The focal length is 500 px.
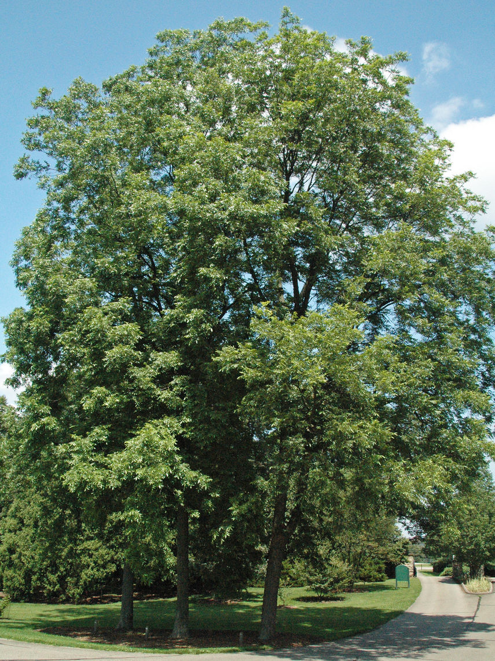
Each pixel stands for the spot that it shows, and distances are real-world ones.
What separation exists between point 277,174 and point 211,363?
628cm

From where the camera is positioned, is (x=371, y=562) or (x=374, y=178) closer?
(x=374, y=178)

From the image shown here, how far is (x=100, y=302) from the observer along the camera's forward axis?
13930 mm

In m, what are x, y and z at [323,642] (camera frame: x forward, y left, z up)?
(13.94, -2.13, -8.66)

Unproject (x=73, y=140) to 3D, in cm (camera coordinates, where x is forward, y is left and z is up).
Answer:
(1583, 549, 599)

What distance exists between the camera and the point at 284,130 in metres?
14.4

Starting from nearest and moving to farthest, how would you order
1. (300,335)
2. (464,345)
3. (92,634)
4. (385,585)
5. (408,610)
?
(300,335) < (464,345) < (92,634) < (408,610) < (385,585)

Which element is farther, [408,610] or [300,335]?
[408,610]

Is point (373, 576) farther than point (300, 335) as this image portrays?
Yes

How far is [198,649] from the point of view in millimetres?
12359

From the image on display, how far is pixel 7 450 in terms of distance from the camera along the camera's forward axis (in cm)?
1623

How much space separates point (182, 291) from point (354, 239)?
549 centimetres

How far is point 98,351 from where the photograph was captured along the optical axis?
1309 centimetres

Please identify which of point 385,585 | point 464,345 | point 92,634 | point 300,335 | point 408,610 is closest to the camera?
point 300,335

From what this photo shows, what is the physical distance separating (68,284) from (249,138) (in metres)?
6.50

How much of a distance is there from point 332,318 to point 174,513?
7152 mm

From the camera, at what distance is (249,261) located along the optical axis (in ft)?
44.5

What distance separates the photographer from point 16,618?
20234mm

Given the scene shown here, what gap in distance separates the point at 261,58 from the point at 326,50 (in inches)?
87.5

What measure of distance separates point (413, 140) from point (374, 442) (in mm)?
9902

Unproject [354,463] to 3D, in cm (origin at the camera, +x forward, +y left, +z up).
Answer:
(1101, -235, -292)

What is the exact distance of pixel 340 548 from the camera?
1099 inches

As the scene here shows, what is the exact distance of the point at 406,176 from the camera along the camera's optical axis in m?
15.2
